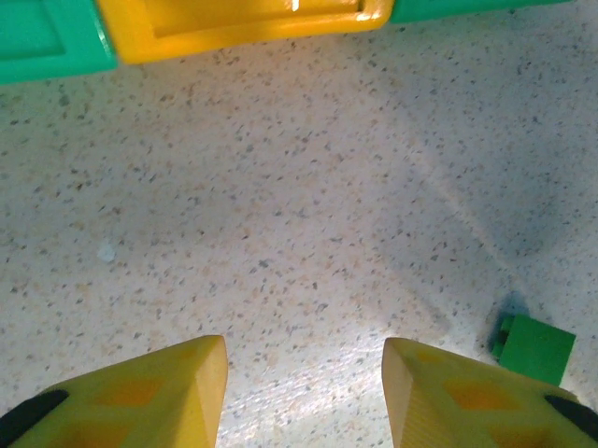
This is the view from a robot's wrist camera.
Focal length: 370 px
Which object, pixel column 127, row 362 or the yellow bin located at column 242, row 27, has more distance to the camera? Answer in a sentence. -> Ranking pixel column 127, row 362 and the yellow bin located at column 242, row 27 by depth, the farther comes out as the yellow bin located at column 242, row 27.
Which is the more faraway one, pixel column 81, row 25 or pixel column 306, row 385? Answer in a sentence. -> When pixel column 81, row 25 and pixel column 306, row 385 are compared by camera distance, the farther is pixel column 306, row 385.
Am I right that pixel column 92, row 161 is closer to the camera than pixel column 510, row 353, or not? Write 1 for yes and 0 for no. -> 1
If you measured straight from the yellow bin located at column 242, row 27 to pixel column 92, row 161 with a ruler, what would you get? Report lengths in centimetres. Answer in a sentence. -> The real-world distance between the yellow bin located at column 242, row 27 and pixel column 92, row 161 is approximately 9.0 cm.
Identify whichever of pixel column 498, row 186 and pixel column 32, row 244 lies farther from the camera. Answer in a sentence. -> Out of pixel column 498, row 186 and pixel column 32, row 244, the one further from the camera is pixel column 498, row 186.
Between pixel column 498, row 186 and pixel column 510, row 353, what's the distance? Report lengths in centimetres. Answer in a sentence. -> In the real scene, pixel column 498, row 186 and pixel column 510, row 353 are separated by 9.6 cm, point to point.
What is the true 3D distance from pixel column 127, row 362 to pixel column 81, row 25? Report lengths in centimetres. Answer in a sentence. -> The Euclidean distance from pixel column 127, row 362 to pixel column 81, row 25 measures 12.1 cm.
